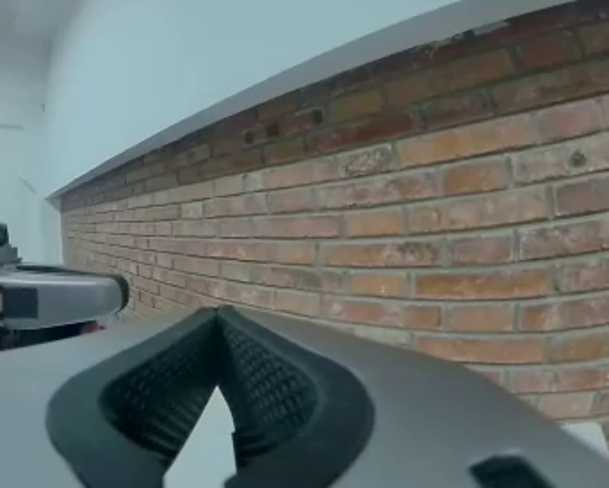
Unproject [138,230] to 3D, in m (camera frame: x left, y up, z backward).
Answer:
(0.689, 0.031, -0.993)

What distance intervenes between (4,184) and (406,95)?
2.86 meters

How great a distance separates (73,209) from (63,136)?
0.61 meters

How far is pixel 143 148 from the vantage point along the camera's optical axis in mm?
739

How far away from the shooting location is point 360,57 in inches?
16.19

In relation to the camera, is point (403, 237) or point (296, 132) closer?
point (403, 237)

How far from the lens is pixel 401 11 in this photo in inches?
12.12

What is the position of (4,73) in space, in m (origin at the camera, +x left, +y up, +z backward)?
(2.653, 1.446, -1.098)

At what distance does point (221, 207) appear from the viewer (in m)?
0.73

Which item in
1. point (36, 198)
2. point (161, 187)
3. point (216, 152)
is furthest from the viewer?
point (36, 198)

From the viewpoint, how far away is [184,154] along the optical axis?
2.551 ft

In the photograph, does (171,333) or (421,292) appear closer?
(171,333)

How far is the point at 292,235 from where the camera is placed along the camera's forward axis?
63.0 cm

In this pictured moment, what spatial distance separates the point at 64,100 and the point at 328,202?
6.014 feet

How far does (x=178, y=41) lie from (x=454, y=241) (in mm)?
772

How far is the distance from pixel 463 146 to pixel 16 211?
114.19 inches

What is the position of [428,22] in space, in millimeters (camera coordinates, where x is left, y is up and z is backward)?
(-209, 304, -321)

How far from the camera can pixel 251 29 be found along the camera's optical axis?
417 millimetres

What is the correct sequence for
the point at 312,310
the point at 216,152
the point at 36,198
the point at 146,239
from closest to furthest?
the point at 312,310 < the point at 216,152 < the point at 146,239 < the point at 36,198

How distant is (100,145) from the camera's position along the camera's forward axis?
2.689ft

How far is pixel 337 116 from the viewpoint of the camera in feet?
1.74

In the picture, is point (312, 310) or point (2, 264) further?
point (312, 310)

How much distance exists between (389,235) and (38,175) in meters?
2.78
